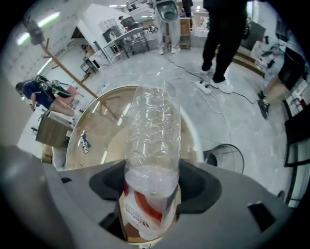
**Question:** Ranking the spot at pixel x=181, y=64 and the spot at pixel x=216, y=106 by distance from the camera, which comes out farther?
**Answer:** The spot at pixel x=181, y=64.

**Question:** How far back from the lens is the spot at pixel x=174, y=60? Use centimetres.
**Answer:** 111.6 cm.

**Question:** what is distance of the spot at pixel x=101, y=69 to the camera
Use centimetres.
**Answer:** 247.3 cm.

